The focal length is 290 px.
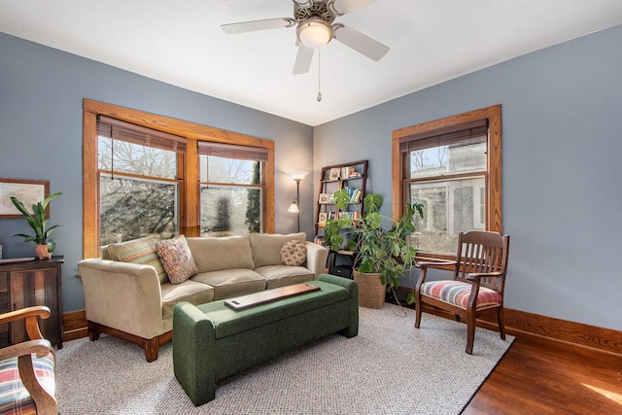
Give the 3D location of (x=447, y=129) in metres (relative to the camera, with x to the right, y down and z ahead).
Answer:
(1.64, -0.93, 3.43)

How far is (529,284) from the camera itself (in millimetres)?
2814

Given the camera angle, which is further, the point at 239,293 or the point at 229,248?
the point at 229,248

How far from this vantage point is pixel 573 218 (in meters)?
2.58

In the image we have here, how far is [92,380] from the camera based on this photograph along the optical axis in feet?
6.77

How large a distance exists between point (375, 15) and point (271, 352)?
2736 millimetres

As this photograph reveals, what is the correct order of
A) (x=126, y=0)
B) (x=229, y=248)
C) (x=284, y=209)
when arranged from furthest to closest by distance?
1. (x=284, y=209)
2. (x=229, y=248)
3. (x=126, y=0)

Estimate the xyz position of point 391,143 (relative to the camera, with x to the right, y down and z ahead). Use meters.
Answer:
(1.12, -0.90, 4.00)

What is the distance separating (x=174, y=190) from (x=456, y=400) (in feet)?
12.1

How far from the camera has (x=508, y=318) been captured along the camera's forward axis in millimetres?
2908

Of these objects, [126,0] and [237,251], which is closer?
[126,0]

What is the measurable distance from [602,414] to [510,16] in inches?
112

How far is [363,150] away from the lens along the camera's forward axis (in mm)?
4352

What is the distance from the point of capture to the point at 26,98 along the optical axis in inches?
103

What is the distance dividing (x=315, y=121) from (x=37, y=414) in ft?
15.1

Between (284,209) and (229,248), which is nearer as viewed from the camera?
(229,248)

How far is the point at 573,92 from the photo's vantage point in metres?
2.58

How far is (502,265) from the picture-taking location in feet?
8.61

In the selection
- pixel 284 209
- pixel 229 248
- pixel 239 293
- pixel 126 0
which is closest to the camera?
pixel 126 0

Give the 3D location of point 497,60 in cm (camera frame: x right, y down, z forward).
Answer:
(193, -152, 296)

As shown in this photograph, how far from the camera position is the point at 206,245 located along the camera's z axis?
11.4ft

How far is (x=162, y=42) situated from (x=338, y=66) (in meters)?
1.73

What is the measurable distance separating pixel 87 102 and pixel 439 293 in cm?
398
